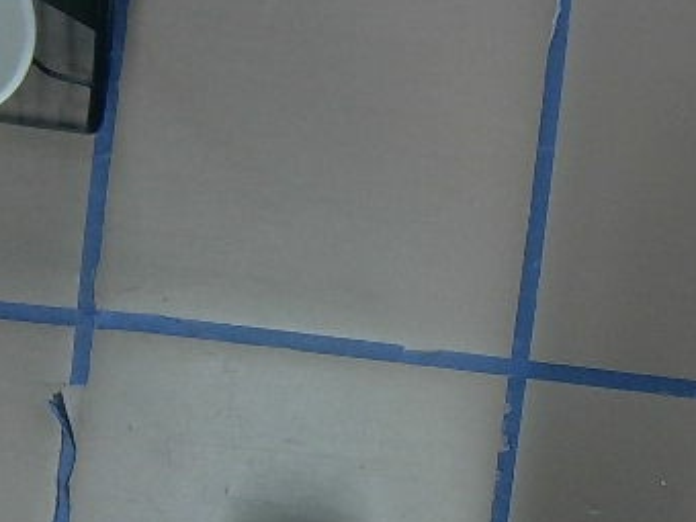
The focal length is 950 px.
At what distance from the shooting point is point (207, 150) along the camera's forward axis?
543mm

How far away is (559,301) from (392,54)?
0.17m

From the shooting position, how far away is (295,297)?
21.06 inches

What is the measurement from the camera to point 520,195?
519 mm

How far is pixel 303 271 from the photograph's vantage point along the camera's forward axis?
1.754ft

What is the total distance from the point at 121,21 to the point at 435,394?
0.27 metres

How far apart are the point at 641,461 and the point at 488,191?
0.566 ft

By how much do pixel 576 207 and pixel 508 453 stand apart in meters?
0.14

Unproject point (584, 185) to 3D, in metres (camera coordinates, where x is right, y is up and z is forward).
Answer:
(0.130, 0.042, 0.514)

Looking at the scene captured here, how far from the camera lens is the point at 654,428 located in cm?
50.5

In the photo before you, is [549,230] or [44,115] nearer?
[549,230]

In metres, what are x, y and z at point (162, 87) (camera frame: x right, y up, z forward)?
(-0.101, 0.096, 0.547)

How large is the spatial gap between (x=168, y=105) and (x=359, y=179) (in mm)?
113

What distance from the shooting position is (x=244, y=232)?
0.54 m

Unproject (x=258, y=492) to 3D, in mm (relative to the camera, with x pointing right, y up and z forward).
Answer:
(-50, -130, 536)

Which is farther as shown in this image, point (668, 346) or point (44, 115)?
point (44, 115)

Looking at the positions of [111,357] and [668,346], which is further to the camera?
[111,357]

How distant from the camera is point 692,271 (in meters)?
0.50

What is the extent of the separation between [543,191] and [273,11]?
0.18 metres

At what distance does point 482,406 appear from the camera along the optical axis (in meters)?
0.52

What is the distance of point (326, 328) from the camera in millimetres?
532
